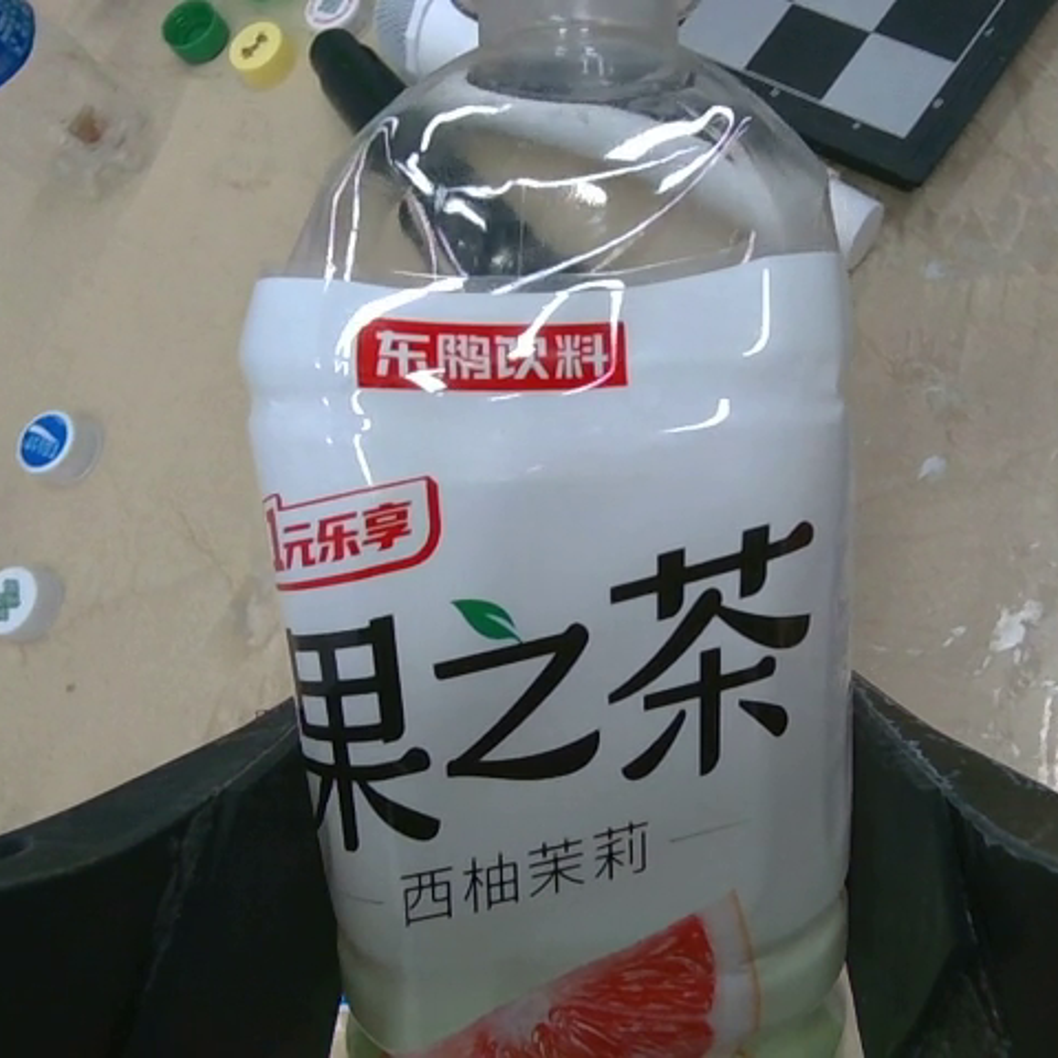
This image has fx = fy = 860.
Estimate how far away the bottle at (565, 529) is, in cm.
9.2
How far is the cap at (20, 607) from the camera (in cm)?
35.3
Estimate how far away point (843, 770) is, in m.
0.10
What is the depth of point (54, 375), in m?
0.40
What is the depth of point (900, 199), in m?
0.32
